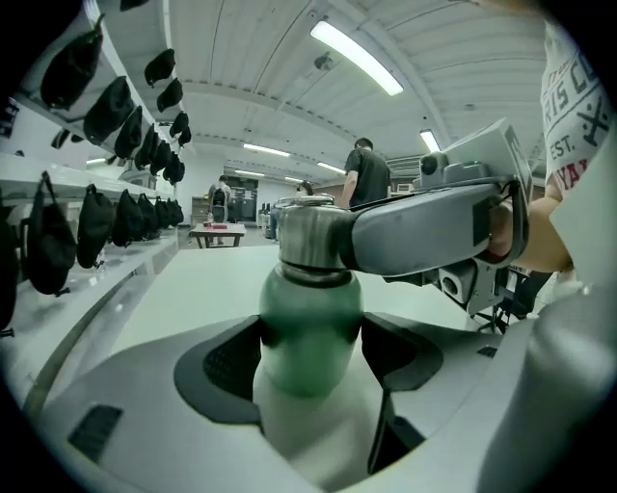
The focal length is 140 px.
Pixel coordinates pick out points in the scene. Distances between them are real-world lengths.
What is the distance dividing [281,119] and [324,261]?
357.3 cm

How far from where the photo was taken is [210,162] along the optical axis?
367.1cm

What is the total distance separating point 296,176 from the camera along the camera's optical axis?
15.772 feet

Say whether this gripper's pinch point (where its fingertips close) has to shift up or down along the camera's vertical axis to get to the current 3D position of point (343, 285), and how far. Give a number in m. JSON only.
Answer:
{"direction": "up", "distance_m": 0.028}

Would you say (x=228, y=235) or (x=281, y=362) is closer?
(x=281, y=362)

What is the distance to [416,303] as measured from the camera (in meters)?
0.23

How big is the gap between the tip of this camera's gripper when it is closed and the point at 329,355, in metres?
0.03

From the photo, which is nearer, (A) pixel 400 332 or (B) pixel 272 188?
(A) pixel 400 332

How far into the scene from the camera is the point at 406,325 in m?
0.07

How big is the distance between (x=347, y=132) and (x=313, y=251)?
3720 millimetres

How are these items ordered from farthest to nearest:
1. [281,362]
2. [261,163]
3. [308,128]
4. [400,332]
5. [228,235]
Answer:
[261,163]
[308,128]
[228,235]
[281,362]
[400,332]

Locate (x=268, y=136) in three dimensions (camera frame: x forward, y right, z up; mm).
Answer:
(3102, -1043, 2769)

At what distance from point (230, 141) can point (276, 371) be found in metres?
4.72

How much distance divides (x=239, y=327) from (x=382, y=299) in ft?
0.82

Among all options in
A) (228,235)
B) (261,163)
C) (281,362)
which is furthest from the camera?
(261,163)

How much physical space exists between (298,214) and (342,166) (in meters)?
5.31

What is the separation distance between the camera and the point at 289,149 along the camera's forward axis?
3.82 metres

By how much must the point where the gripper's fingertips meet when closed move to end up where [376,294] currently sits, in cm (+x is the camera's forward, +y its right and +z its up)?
(15.8, 12.5, -4.4)

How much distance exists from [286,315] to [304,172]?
5382 mm

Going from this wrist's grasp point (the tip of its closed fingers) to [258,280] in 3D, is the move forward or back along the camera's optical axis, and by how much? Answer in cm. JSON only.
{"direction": "forward", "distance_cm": 17.8}

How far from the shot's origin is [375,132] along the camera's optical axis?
2.49 metres

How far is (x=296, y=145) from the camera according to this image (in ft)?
11.71

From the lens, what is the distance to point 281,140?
10.786 ft

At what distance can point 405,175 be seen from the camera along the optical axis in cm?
373.1

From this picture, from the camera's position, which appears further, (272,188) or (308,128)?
(272,188)

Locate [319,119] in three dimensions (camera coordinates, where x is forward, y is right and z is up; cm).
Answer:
(231.0, 19.0, 245.0)

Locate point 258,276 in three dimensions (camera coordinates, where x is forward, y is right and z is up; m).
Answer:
(0.304, -0.111, -0.069)
